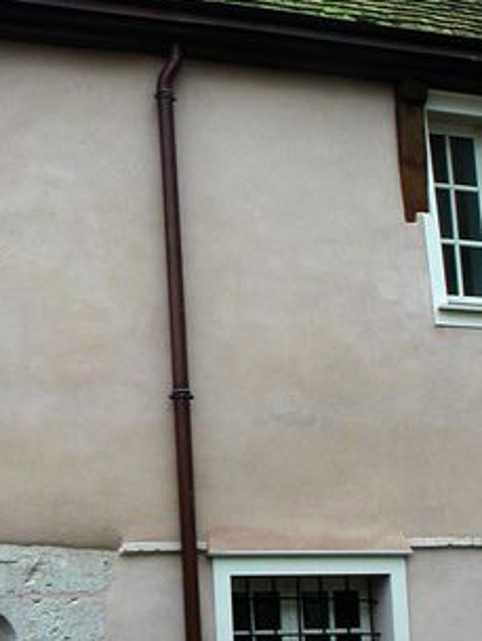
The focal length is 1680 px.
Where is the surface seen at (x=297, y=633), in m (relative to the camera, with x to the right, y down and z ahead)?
(0.32, 1.74, 9.27)

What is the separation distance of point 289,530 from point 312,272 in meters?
1.53

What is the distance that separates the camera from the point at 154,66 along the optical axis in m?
9.60

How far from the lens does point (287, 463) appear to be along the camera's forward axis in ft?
30.5

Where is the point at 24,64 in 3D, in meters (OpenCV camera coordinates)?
(-1.20, -1.41, 9.23)

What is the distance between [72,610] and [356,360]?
2.31 meters

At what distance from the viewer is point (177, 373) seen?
9038mm

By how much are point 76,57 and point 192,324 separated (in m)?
1.64

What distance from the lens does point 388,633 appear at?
30.6 feet

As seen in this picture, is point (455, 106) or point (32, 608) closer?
point (32, 608)

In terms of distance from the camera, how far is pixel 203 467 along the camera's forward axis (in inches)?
356

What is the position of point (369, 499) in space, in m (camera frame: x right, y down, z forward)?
(0.72, 1.01, 9.49)

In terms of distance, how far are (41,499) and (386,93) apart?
3.43 meters

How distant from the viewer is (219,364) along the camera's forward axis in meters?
9.28

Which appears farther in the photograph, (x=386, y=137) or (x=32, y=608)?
(x=386, y=137)

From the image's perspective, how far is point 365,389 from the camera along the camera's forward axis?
9668 millimetres

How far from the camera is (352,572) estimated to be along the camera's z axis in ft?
30.4

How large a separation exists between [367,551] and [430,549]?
44cm

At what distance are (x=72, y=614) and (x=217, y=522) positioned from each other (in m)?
0.98

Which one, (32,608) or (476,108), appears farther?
(476,108)

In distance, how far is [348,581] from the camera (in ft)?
30.9
